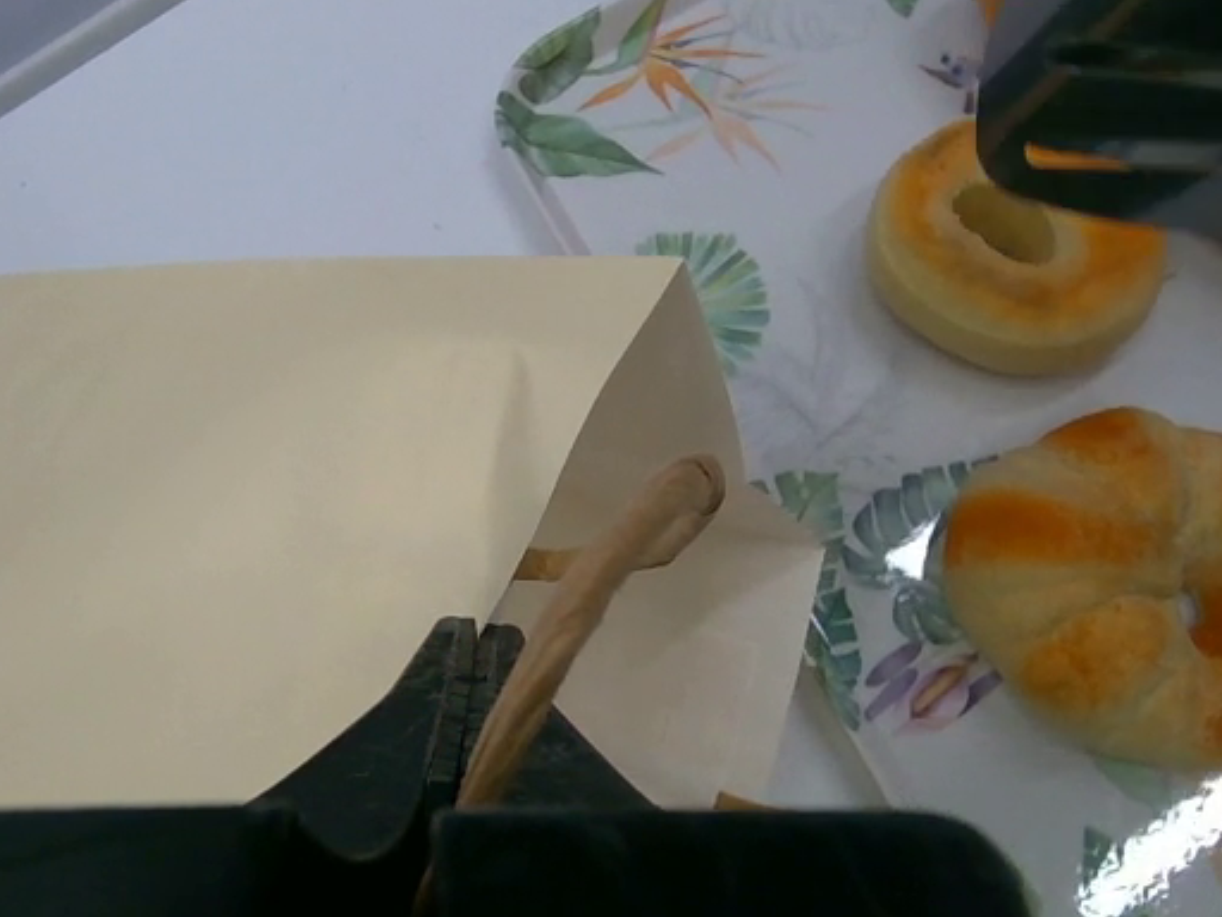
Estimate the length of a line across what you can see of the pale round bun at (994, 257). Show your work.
Physical size ≈ 9.3 cm
Edges: (879, 190), (1127, 335)
Size in the image = √((1127 - 879)² + (335 - 190)²) = 287 px
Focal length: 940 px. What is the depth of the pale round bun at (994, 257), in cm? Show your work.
Distance from the camera = focal length · physical size / size in the image = 940 · 9.3 / 287 = 30.5 cm
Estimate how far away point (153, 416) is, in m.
0.238
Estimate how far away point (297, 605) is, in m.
0.194
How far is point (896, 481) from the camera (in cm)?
32.9
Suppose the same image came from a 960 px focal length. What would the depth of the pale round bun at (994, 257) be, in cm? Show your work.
Distance from the camera = focal length · physical size / size in the image = 960 · 9.3 / 287 = 31.1 cm
